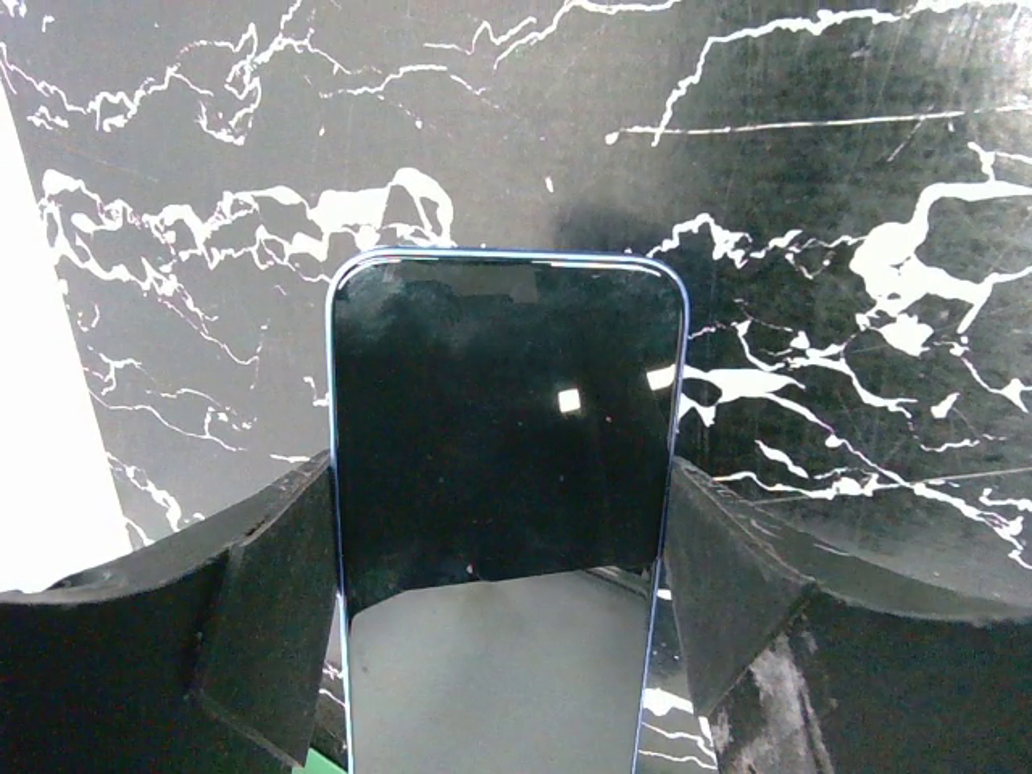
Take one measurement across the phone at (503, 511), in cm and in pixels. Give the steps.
Real size ≈ 6.9 cm
Endpoints: (337, 511), (665, 511)
Apparent size = 665 - 337 = 328 px
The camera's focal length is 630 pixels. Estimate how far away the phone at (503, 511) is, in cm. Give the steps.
Depth = focal length × real size / apparent size = 630 × 6.9 / 328 = 13.3 cm
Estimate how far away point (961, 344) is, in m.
0.113
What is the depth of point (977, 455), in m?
0.117
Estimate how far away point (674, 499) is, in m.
0.139
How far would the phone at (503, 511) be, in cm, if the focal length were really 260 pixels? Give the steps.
Depth = focal length × real size / apparent size = 260 × 6.9 / 328 = 5.5 cm
